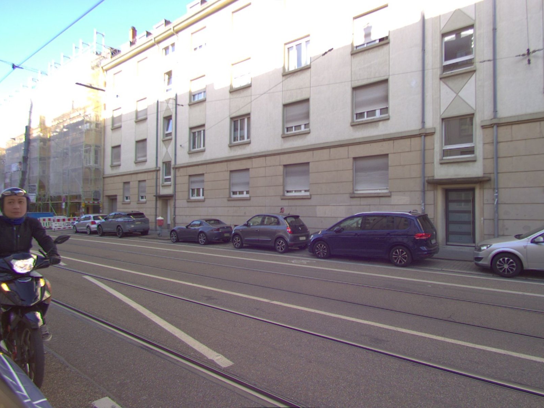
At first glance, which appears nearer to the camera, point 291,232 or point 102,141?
point 291,232

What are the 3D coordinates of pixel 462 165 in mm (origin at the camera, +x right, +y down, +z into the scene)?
(7236, -1432, 12683)

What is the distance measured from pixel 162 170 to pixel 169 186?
1617 millimetres

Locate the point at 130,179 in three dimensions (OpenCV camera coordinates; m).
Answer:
(-11.80, -2.02, 28.59)

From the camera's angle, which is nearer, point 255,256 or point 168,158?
point 255,256

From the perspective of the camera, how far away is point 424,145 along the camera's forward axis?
13452 millimetres

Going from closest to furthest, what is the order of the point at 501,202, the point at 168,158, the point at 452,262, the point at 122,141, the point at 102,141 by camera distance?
the point at 452,262 < the point at 501,202 < the point at 168,158 < the point at 122,141 < the point at 102,141

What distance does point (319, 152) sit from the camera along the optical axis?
1675cm

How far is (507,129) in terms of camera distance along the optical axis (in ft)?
38.6

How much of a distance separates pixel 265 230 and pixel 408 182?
6.23m

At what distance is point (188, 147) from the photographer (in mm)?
23674

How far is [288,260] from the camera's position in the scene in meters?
11.1

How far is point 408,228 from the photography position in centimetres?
1015

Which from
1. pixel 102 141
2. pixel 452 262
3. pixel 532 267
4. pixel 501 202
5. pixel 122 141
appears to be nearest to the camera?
pixel 532 267

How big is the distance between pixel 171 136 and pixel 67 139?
12.7 m

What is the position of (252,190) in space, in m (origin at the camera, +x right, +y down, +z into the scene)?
(-1.15, -0.77, 19.63)

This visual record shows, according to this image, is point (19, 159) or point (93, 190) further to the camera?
point (19, 159)

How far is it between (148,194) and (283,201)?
43.8ft

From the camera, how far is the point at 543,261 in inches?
316

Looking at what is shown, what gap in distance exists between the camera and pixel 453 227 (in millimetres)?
13283

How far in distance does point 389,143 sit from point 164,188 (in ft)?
56.3

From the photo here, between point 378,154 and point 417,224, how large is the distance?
5.59m

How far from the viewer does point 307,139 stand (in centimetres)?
1722
